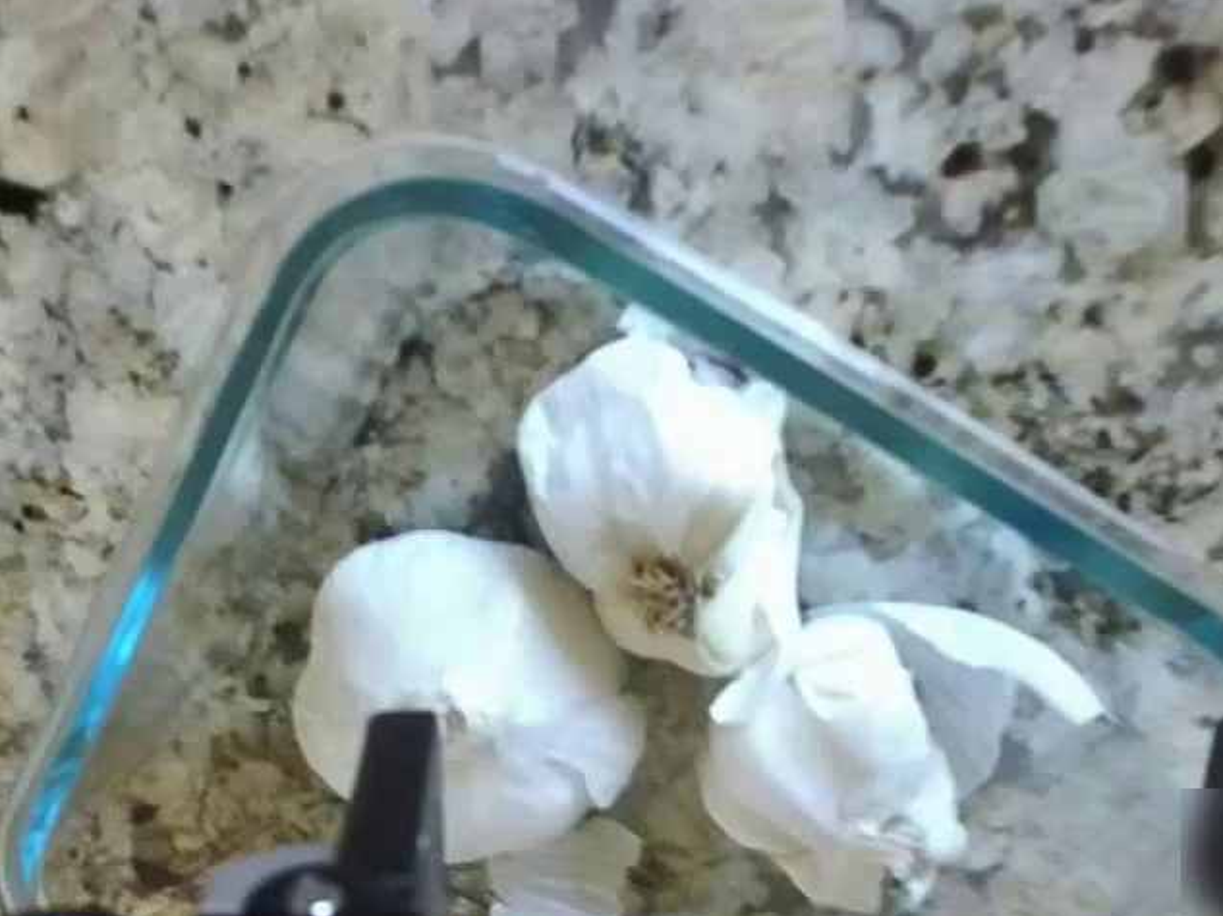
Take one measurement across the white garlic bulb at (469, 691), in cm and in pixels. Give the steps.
Physical span ≈ 6.6 cm
Edges: (316, 599), (623, 785)
Apparent span = √((623 − 316)² + (785 − 599)²) = 359 px
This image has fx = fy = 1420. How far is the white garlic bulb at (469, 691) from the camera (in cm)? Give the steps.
Depth = focal length × physical span ÷ apparent span = 1420 × 6.6 ÷ 359 = 26.1 cm
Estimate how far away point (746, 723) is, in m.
0.225
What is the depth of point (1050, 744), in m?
0.276
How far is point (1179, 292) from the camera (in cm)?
23.2
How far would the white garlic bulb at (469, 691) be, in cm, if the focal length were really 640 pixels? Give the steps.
Depth = focal length × physical span ÷ apparent span = 640 × 6.6 ÷ 359 = 11.8 cm
